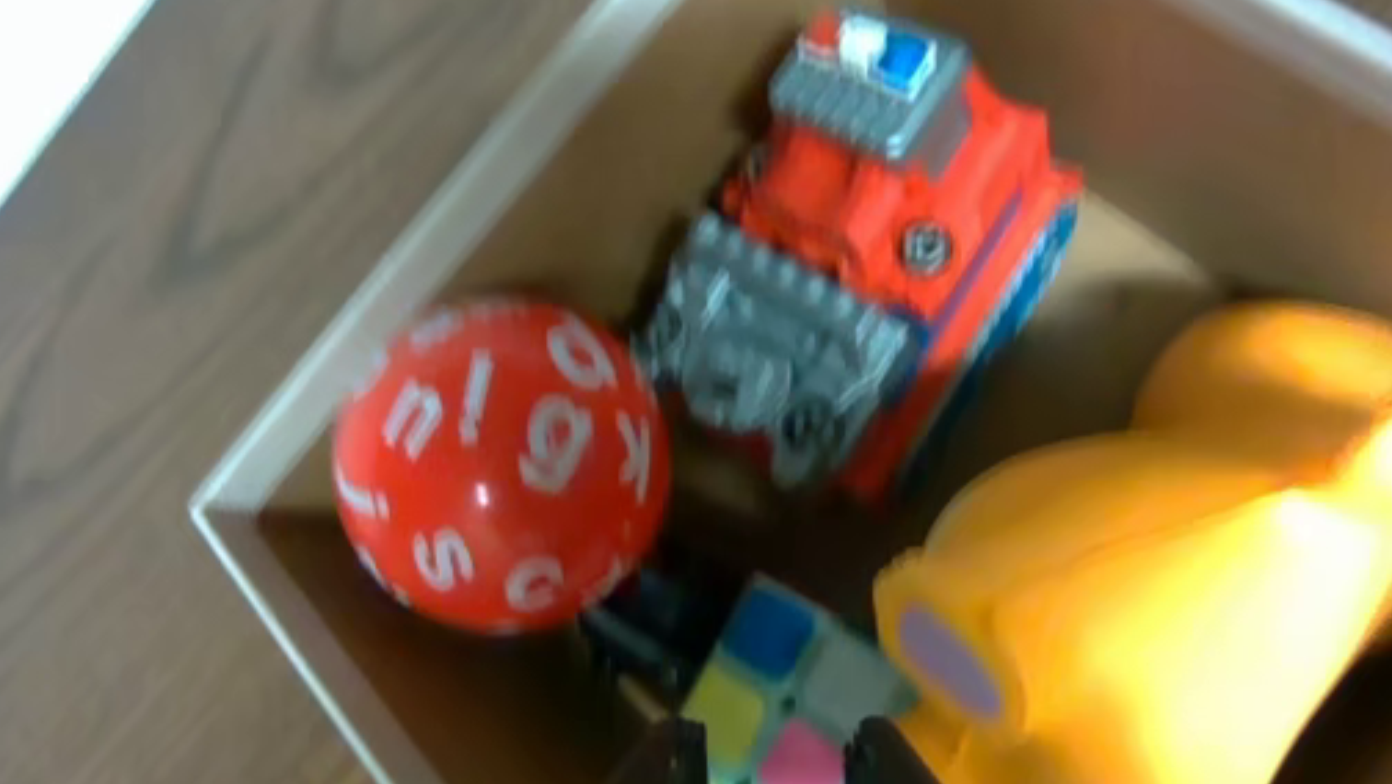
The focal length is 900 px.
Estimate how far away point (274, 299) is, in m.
0.309
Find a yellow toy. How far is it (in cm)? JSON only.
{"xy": [1142, 597], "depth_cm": 11.1}
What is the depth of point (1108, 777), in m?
0.111
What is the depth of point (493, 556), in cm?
15.3
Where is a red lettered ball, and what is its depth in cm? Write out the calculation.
Position in the image: (504, 462)
Opposite edges: (383, 585), (624, 345)
Apparent size = √((624 − 383)² + (585 − 345)²) = 340 px
Actual size ≈ 6.1 cm
Distance from the camera = focal length × actual size ÷ apparent size = 900 × 6.1 ÷ 340 = 16.1 cm
